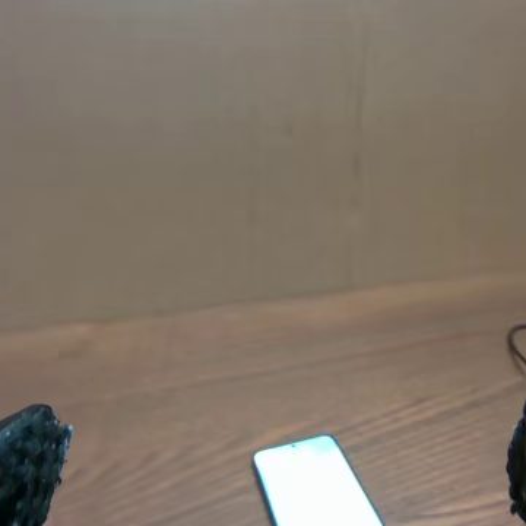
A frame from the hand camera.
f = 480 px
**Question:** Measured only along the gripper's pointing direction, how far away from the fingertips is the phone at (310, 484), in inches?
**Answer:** 7.4

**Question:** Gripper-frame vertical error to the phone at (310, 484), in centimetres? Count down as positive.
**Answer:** +25.0

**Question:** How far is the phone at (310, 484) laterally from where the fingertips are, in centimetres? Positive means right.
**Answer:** +1.4

